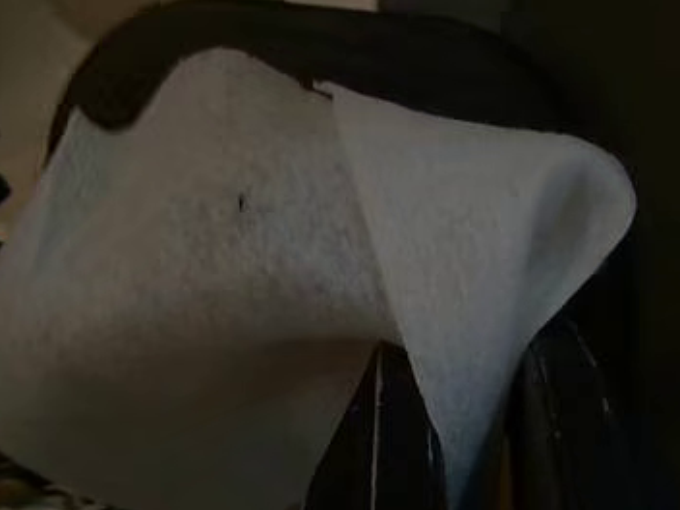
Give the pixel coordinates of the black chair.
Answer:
(371,55)

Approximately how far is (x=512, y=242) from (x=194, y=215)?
4.0cm

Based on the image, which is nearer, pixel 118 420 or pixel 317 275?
pixel 317 275

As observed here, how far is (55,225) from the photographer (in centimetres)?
12.0

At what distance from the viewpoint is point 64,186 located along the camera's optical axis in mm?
124

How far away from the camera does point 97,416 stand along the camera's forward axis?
119 millimetres

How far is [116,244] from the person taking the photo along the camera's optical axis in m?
0.108

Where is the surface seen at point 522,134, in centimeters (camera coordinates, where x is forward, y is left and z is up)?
(10.0, -2.4, 1.6)

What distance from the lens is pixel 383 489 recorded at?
0.236 feet

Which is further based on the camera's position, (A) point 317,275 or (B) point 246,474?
(B) point 246,474

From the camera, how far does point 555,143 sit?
0.313 feet

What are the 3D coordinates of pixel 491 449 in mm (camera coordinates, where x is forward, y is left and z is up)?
(83, -16, -21)

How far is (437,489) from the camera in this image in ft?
0.236

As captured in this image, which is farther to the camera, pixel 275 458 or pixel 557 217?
pixel 275 458

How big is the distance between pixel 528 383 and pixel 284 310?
1.14 inches

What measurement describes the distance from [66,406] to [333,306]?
0.167 ft

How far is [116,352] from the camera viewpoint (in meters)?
0.107
